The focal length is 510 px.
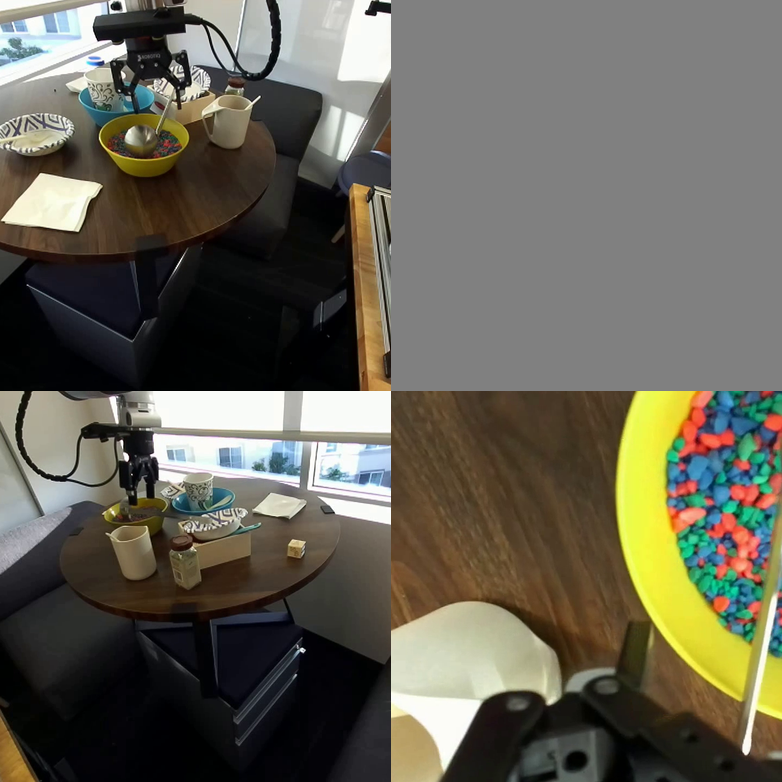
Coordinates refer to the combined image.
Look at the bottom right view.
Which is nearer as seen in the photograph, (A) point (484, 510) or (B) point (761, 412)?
(B) point (761, 412)

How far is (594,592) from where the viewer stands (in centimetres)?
28.1

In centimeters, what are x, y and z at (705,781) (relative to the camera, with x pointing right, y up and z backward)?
(1.9, -3.1, -7.9)

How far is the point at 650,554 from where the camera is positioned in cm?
20.3

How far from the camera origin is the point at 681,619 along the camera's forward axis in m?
0.20

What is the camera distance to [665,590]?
0.21 meters

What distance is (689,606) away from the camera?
211 millimetres

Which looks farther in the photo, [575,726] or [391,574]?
[391,574]

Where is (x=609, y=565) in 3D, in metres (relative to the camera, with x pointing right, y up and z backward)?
(0.013, 0.011, -0.273)

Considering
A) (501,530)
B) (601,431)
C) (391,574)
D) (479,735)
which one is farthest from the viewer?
(391,574)

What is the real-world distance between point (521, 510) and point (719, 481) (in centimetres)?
11.9

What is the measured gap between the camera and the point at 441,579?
1.027 feet

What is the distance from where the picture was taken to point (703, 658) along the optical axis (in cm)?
20.0

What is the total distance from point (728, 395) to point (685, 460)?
0.099ft

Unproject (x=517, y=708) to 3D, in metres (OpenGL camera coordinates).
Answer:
(-0.014, -0.026, -0.112)

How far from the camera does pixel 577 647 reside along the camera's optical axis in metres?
0.29

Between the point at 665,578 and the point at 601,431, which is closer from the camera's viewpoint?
the point at 665,578

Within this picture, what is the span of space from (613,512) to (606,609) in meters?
0.05

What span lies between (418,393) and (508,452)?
5.6cm

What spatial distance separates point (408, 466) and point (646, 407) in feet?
0.54

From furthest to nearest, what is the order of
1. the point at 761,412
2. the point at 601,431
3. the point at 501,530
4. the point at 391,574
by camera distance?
the point at 391,574 → the point at 501,530 → the point at 601,431 → the point at 761,412

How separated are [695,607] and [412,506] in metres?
0.18

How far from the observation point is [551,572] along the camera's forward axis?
0.942 feet
